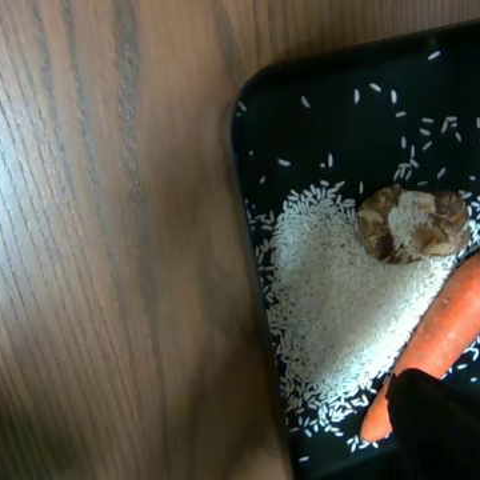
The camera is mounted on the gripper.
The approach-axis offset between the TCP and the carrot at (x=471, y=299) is 0.132 metres.
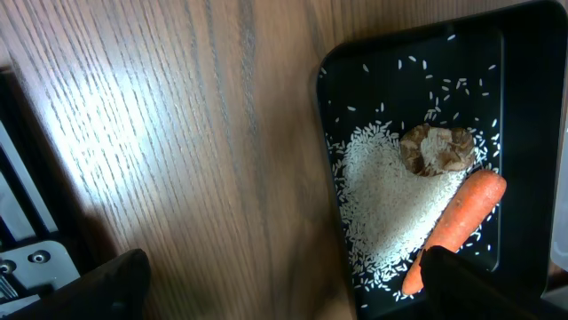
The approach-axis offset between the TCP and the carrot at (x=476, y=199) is 0.132 metres.
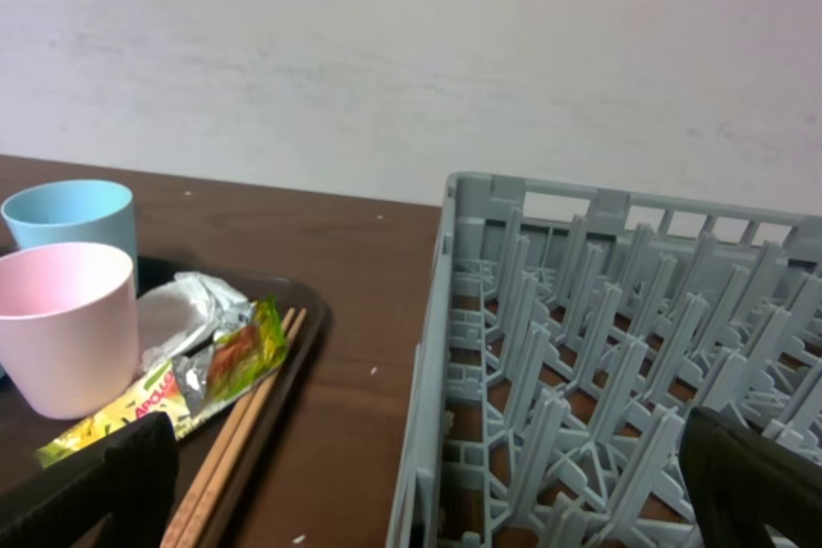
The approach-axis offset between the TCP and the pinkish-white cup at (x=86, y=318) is 0.143 metres.
